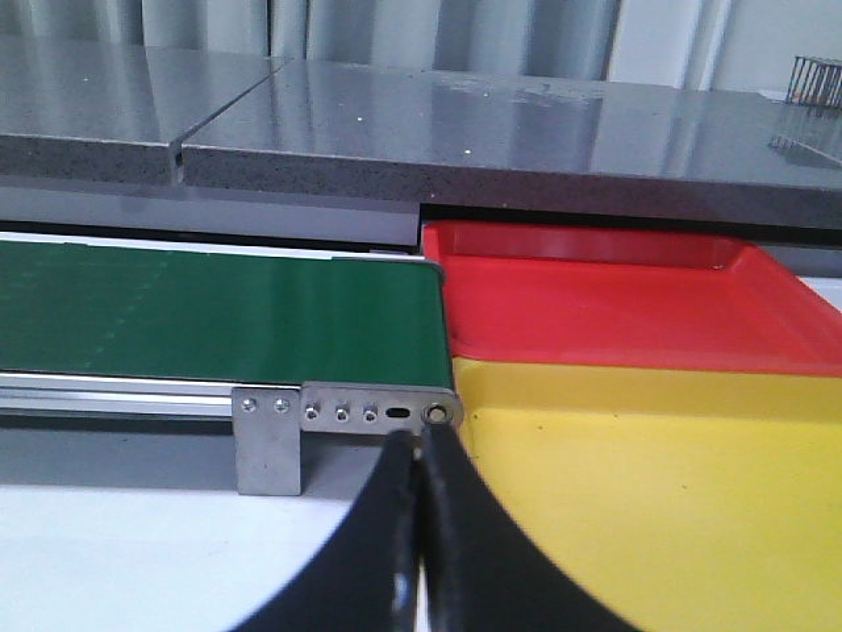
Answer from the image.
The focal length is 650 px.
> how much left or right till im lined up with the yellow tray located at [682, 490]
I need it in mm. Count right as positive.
144
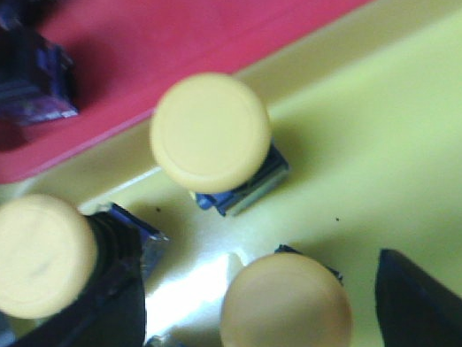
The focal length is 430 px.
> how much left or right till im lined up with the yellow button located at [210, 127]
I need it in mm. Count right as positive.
-18
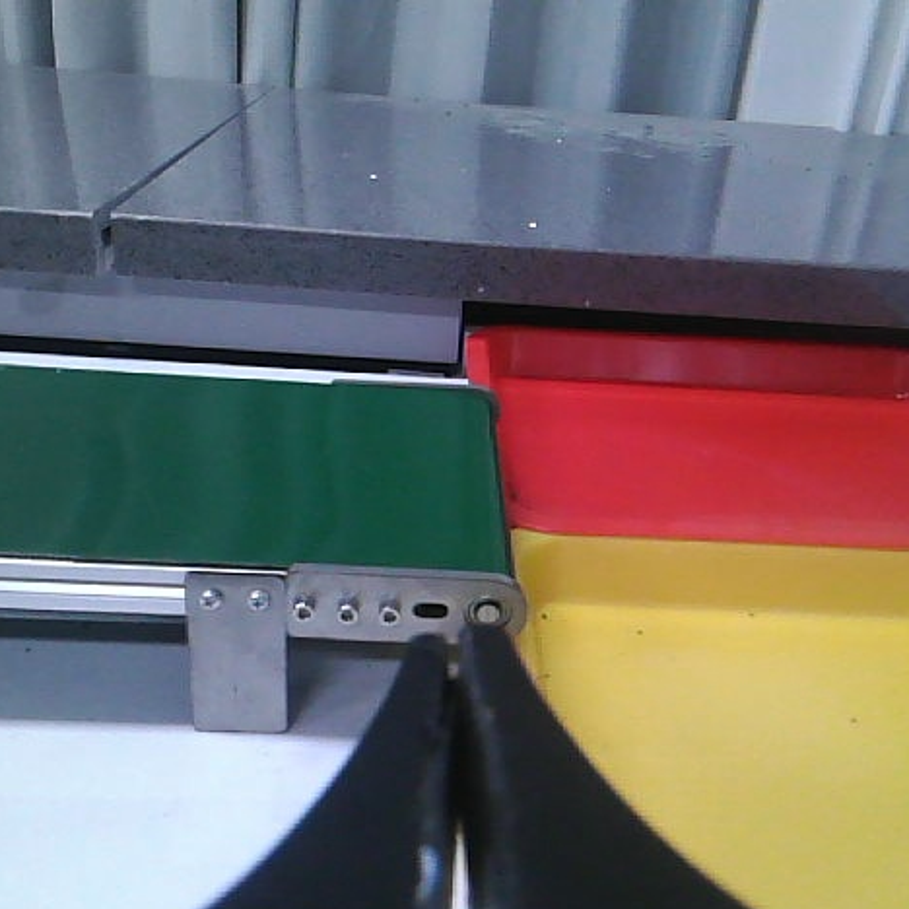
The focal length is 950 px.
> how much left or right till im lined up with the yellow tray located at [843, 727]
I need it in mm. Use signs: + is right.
143
